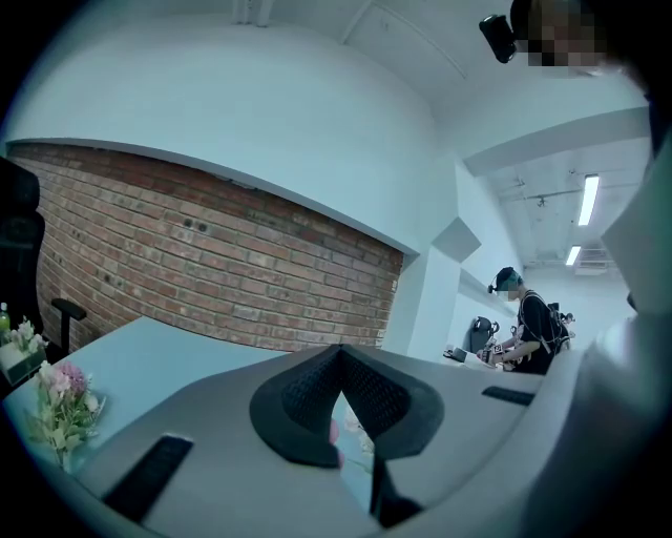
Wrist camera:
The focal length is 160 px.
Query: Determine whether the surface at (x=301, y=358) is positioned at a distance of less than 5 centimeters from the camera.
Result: No
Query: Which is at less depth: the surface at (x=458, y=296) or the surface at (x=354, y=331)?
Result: The surface at (x=354, y=331), it seems.
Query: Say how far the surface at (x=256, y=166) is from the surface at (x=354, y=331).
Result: It's about 88.4 centimeters.
